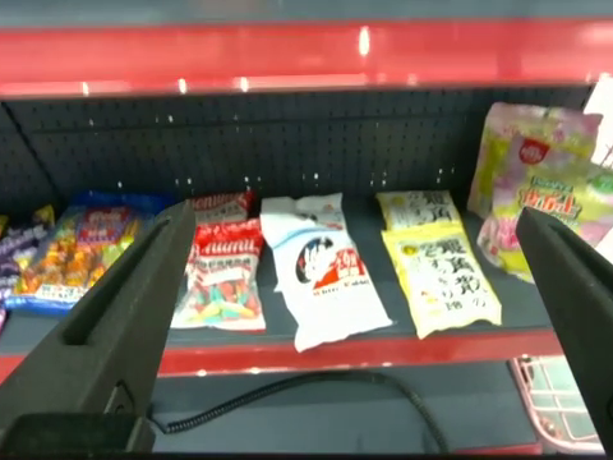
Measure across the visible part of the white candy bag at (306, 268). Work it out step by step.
Physical size ≈ 11.1 cm
Edges: (278, 278), (357, 252)
Size in the image = √((357 − 278)² + (278 − 252)²) = 83 px
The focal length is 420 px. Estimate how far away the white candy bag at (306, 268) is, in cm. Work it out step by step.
Depth = focal length × physical size / size in the image = 420 × 11.1 / 83 = 56.2 cm
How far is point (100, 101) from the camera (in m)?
0.575
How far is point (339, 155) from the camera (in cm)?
66.0
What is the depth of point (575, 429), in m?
0.827
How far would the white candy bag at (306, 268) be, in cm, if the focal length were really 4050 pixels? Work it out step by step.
Depth = focal length × physical size / size in the image = 4050 × 11.1 / 83 = 541.6 cm
